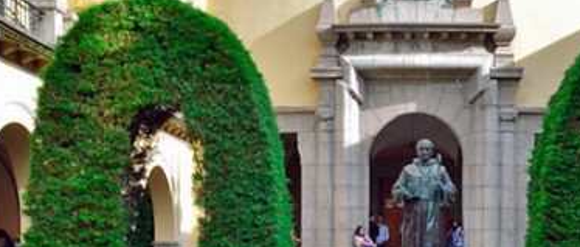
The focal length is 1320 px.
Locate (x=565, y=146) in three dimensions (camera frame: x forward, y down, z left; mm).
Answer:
(15469, 274, -3263)

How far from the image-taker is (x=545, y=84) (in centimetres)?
3078

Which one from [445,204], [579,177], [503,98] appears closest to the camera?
[579,177]

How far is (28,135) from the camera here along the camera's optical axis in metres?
22.9

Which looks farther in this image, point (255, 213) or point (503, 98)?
point (503, 98)

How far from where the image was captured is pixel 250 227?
1581cm

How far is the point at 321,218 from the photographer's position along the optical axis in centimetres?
3094

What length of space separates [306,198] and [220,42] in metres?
15.6

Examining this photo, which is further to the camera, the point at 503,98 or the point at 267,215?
the point at 503,98

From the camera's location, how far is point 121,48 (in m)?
15.7

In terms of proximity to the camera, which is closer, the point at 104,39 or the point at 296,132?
the point at 104,39

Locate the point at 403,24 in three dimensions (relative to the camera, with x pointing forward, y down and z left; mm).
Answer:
(30438, -2294, -2628)

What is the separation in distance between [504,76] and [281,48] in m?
5.31

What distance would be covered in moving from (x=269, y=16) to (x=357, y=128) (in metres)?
3.37

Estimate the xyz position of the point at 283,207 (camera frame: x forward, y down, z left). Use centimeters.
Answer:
(1628, 103, 8)

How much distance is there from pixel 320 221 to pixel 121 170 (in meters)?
15.7

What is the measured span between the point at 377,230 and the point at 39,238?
764 inches

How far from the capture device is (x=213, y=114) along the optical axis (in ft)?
51.8

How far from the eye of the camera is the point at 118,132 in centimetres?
1547

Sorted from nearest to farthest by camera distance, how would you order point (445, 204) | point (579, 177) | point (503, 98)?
point (579, 177) → point (445, 204) → point (503, 98)

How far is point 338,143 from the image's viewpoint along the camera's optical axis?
30809 millimetres

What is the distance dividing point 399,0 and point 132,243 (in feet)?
50.7

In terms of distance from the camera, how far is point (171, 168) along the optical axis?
3136cm
